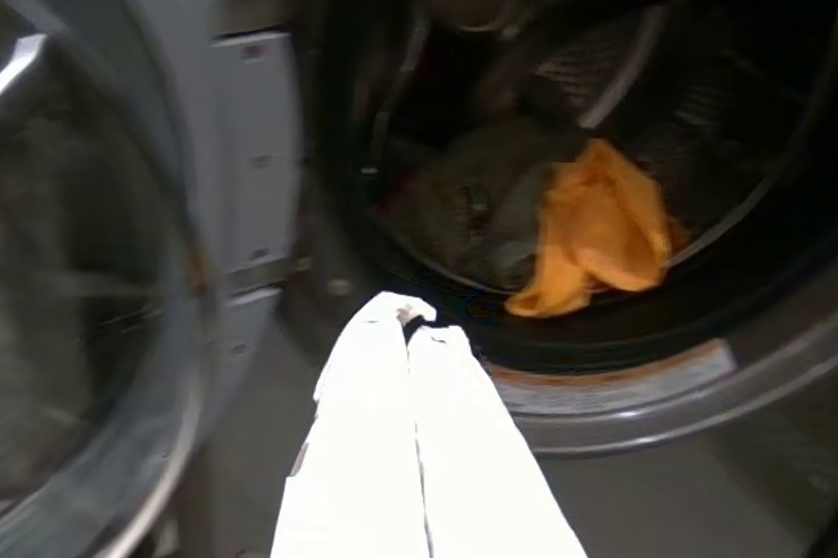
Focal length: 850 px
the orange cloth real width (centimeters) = 12.2
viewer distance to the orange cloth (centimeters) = 74.5
